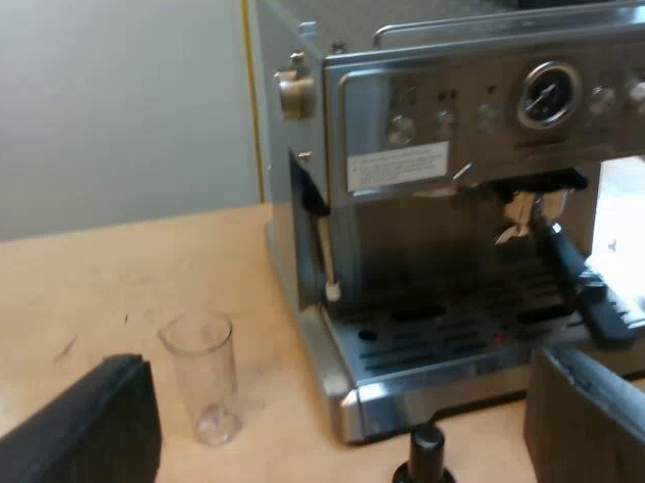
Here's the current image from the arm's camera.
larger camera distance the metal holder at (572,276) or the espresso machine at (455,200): The espresso machine.
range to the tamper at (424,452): 43.2 centimetres.
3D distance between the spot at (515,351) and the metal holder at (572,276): 11.2 centimetres.
